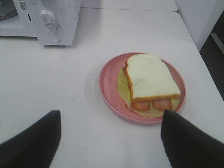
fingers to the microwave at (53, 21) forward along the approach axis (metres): 0.35
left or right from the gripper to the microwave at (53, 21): left
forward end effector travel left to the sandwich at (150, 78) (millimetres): 266
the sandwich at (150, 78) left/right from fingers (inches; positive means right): 4
